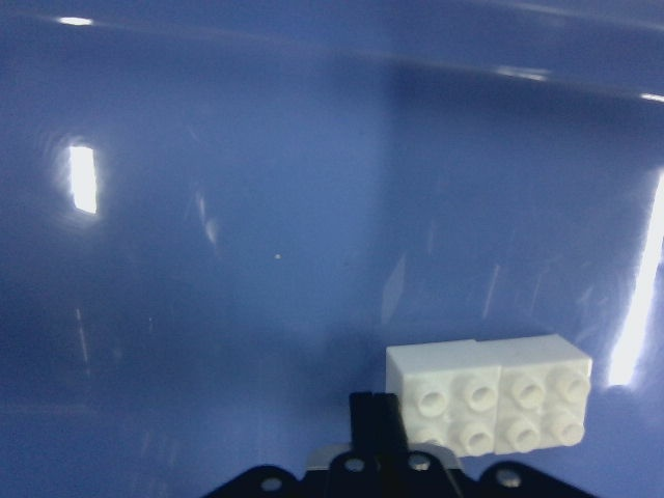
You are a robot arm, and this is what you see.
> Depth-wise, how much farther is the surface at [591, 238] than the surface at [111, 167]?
roughly 1.3 inches
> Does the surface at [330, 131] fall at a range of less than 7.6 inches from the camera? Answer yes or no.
yes
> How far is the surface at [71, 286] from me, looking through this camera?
roughly 5.6 inches
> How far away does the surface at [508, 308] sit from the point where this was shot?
roughly 6.7 inches
